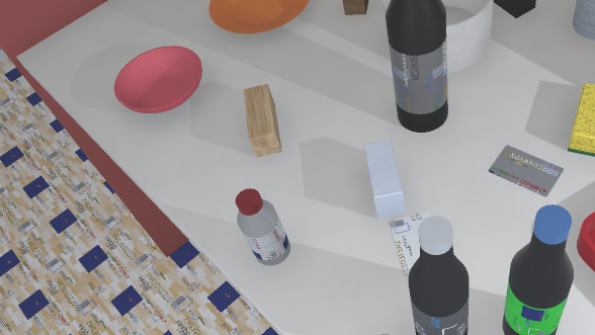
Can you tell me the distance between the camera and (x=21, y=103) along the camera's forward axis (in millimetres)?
2320

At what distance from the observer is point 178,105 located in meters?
1.00

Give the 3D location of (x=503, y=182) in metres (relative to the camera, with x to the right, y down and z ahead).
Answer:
(0.278, 0.020, 0.807)

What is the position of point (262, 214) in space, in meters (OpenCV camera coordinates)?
(-0.041, 0.056, 0.737)

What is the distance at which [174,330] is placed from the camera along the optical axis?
1625 mm

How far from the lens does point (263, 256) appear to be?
0.79 m

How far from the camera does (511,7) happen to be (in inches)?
38.96

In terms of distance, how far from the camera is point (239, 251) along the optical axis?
2.727 ft

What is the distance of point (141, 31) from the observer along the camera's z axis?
1.17 m

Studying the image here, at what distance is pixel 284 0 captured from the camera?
1.14 metres

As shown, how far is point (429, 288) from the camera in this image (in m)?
0.57

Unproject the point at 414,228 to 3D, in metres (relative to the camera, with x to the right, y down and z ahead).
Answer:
(0.153, 0.080, 0.793)
